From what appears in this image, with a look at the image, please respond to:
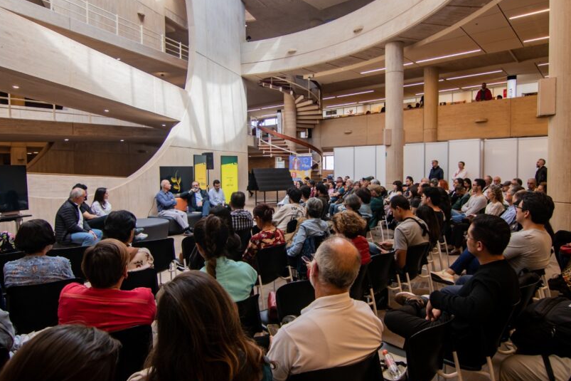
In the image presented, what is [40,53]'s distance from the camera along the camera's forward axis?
269 inches

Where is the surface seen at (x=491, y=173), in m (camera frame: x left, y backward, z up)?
(-6.43, -10.68, 0.54)

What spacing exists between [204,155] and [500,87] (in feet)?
59.6

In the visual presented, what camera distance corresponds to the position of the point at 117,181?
11.3m

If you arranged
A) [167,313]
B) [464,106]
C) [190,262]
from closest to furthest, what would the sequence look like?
[167,313]
[190,262]
[464,106]

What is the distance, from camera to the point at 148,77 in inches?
388

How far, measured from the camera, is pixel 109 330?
1.85 metres

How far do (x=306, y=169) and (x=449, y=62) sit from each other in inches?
255

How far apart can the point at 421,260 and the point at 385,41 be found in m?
8.40

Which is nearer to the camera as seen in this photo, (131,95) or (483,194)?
(483,194)

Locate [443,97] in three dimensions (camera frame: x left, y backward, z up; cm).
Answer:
(-1018, -2207, 595)

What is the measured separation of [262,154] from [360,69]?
572 centimetres

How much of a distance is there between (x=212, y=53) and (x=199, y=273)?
1227cm

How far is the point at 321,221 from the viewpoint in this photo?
368 cm

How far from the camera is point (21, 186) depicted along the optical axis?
7176 mm

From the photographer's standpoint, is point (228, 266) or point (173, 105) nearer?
point (228, 266)

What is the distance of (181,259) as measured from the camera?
12.6 feet

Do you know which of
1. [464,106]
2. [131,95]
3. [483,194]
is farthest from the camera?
[464,106]

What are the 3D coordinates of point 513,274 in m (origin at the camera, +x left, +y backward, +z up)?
(-1.30, -1.95, -0.48)

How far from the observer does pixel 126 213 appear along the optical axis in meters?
3.15

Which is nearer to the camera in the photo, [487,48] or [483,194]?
[483,194]

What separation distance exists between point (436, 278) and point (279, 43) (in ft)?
40.5

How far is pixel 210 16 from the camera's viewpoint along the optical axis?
39.6 ft
